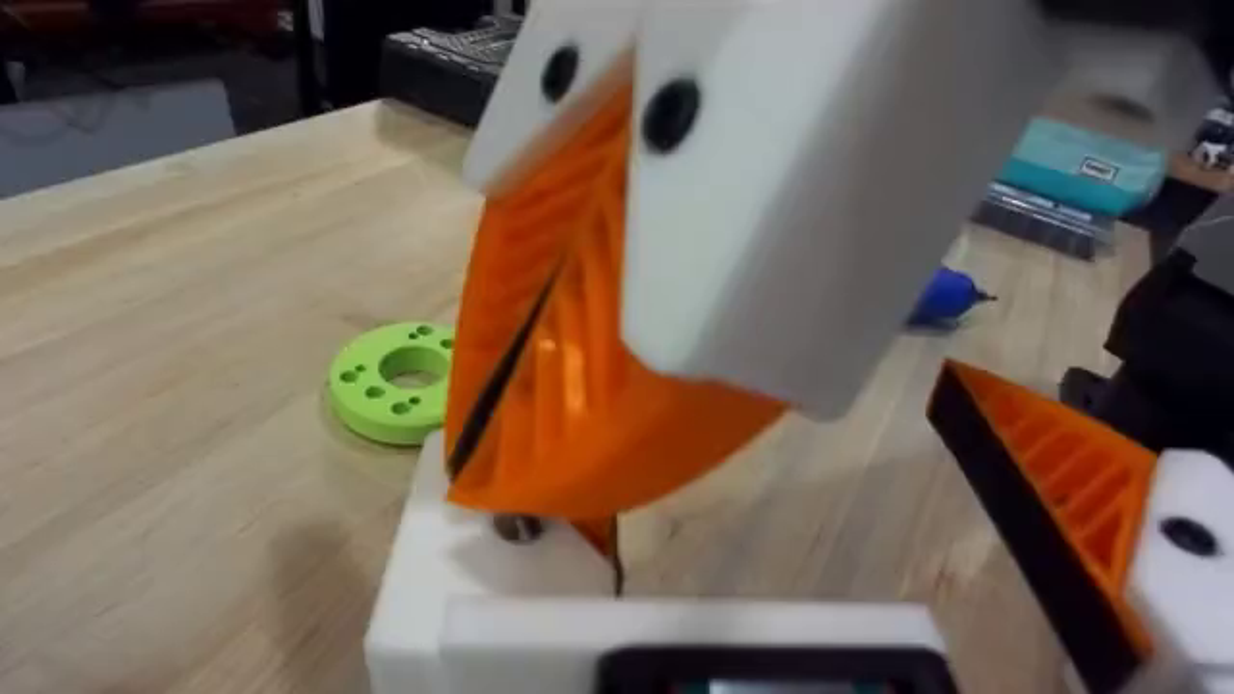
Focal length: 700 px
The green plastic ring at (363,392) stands 2.1 cm high.
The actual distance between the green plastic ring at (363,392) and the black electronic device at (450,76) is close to 45.1 cm.
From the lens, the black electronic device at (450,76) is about 70.9 cm away.
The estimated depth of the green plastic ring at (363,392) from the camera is 37.4 cm.
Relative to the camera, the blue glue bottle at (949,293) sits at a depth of 53.0 cm.
